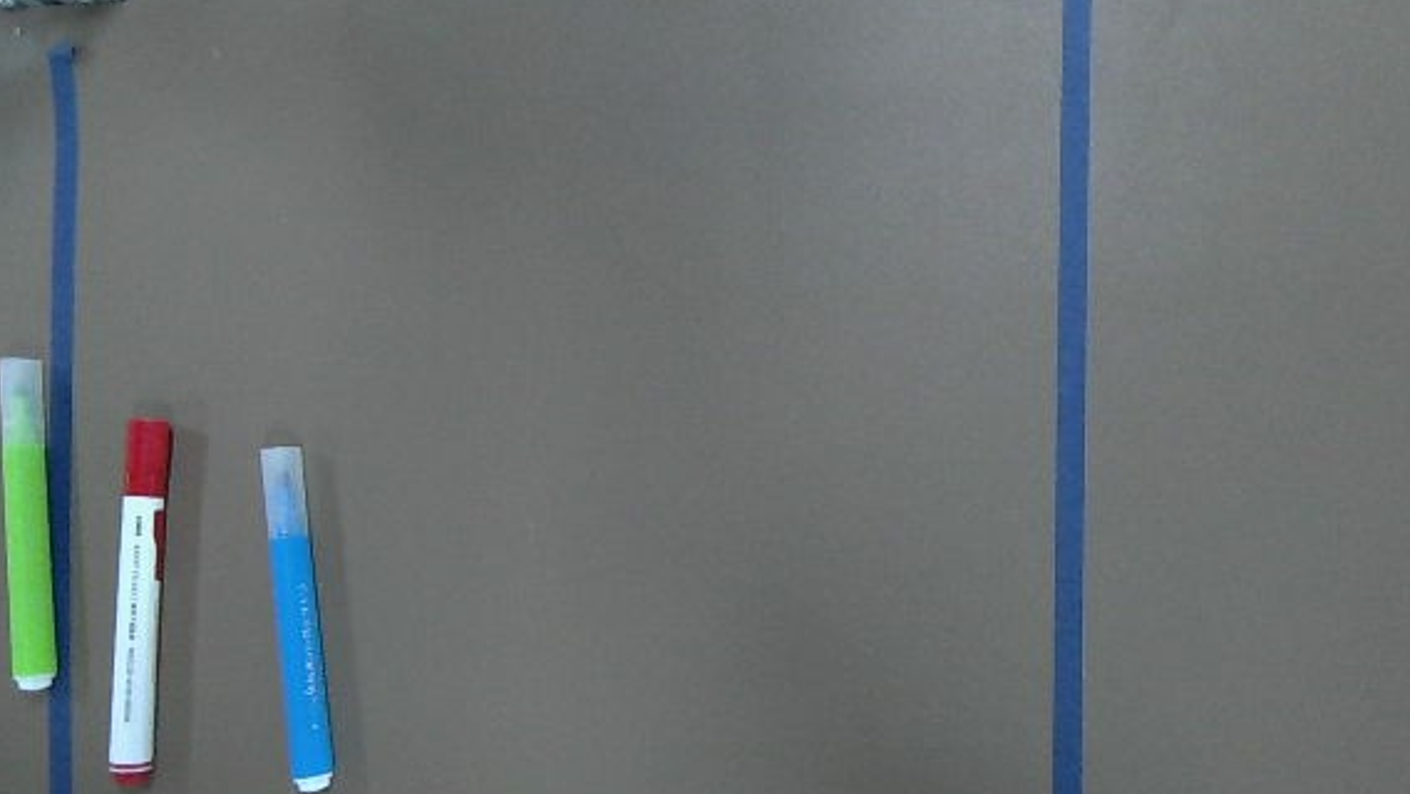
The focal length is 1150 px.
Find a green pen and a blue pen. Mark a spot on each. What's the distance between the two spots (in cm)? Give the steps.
Green pen: pixel (28, 566), depth ≈ 45.9 cm
Blue pen: pixel (311, 745), depth ≈ 44.0 cm
Difference in the image plane ≈ 13.8 cm
Depth difference = 45.9 - 44.0 = 1.9 cm
Straight-line distance = √(difference in the image plane² + depth difference²) = √(13.8² + 1.9²) = 13.9 cm
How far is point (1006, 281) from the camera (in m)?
0.420
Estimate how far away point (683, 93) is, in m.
0.437
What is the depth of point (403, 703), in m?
0.447
